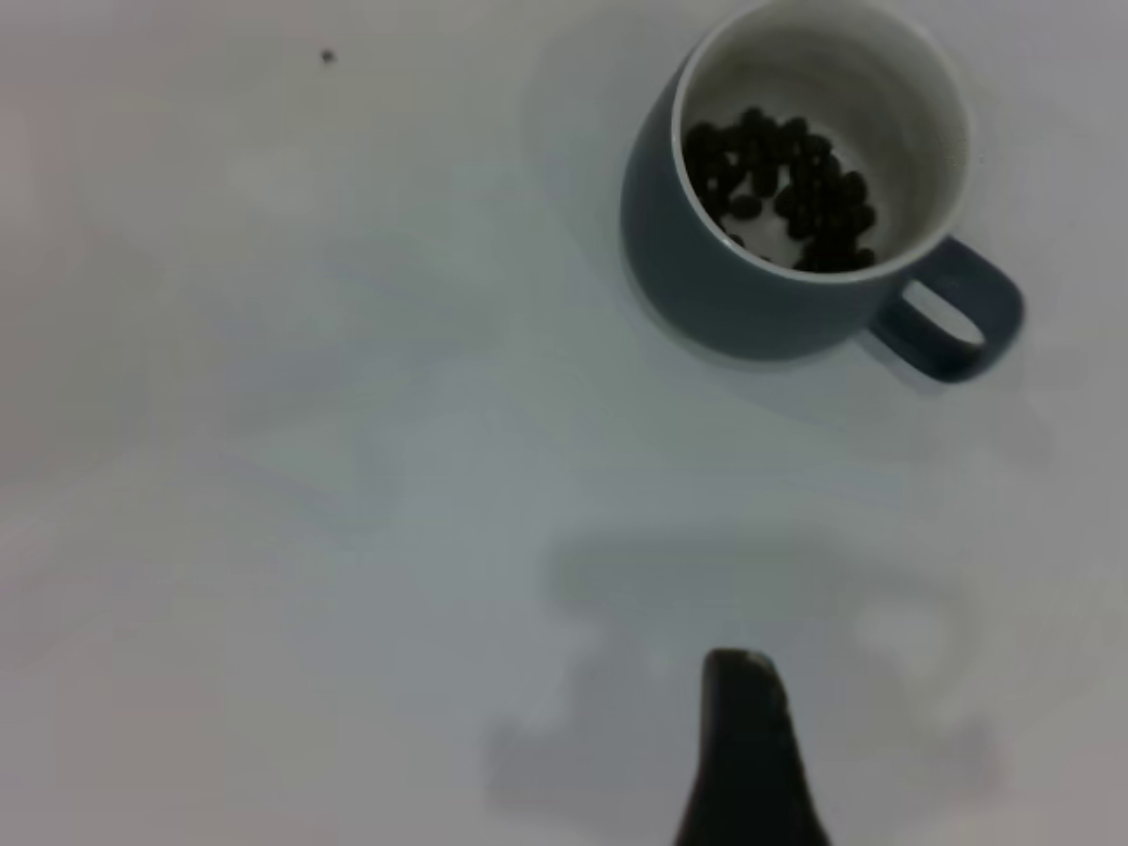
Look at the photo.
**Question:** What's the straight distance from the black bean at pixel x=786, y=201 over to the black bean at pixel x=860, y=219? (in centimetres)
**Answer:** Roughly 2.5 centimeters.

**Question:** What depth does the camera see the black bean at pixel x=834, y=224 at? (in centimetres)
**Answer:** Roughly 35.5 centimeters.

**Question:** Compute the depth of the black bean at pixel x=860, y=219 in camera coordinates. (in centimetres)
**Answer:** Roughly 35.3 centimeters.

